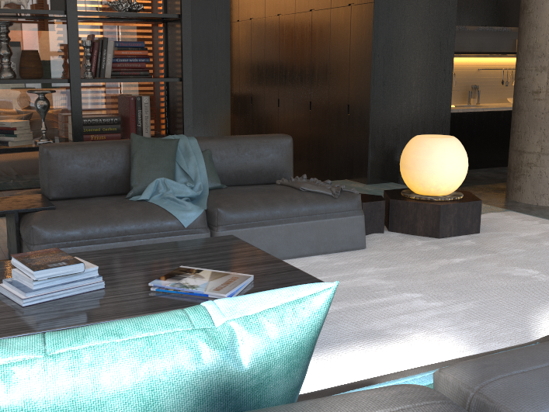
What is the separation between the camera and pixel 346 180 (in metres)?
7.06

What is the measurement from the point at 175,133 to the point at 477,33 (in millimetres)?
7466

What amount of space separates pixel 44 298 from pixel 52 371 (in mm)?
1624

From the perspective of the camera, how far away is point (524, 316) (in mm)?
3234

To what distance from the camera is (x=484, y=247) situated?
4413 mm

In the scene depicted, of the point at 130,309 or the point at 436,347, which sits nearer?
the point at 130,309

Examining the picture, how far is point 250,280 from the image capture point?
104 inches

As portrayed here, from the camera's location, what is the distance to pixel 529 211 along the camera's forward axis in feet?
25.7

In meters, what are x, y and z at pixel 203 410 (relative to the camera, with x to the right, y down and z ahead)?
(-0.09, 0.27, 0.91)

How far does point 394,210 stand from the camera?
15.7ft

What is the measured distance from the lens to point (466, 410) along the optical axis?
948 millimetres

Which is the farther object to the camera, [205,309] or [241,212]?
[241,212]

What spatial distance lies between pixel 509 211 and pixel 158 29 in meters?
3.37

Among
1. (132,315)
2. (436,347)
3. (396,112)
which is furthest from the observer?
(396,112)

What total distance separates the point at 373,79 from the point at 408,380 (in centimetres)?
563

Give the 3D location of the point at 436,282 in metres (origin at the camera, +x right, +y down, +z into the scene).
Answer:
(0.86, 0.41, 3.72)

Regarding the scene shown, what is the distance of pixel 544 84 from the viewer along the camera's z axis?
7.95 m

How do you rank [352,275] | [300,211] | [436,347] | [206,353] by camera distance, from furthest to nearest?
1. [300,211]
2. [352,275]
3. [436,347]
4. [206,353]

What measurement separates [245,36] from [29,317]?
7.10m

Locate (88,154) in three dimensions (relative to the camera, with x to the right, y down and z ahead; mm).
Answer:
(-1101, -304, 4032)

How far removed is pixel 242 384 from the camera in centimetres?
92

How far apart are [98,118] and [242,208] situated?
2269 mm

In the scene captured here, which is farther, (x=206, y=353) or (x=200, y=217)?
(x=200, y=217)
